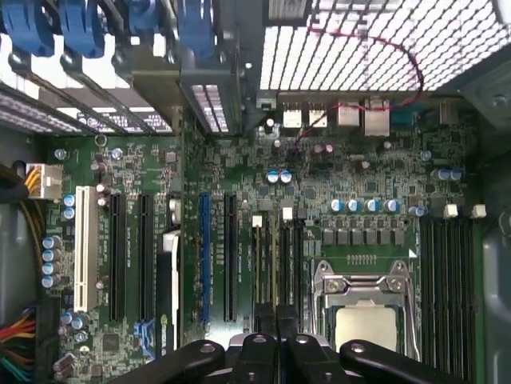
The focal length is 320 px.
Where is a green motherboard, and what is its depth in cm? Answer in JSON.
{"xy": [239, 172], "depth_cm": 23.3}
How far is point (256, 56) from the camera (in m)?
0.15
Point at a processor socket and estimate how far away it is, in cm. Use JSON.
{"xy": [362, 319], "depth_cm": 22.3}
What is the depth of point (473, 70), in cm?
16.7
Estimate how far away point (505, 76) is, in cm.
16.0
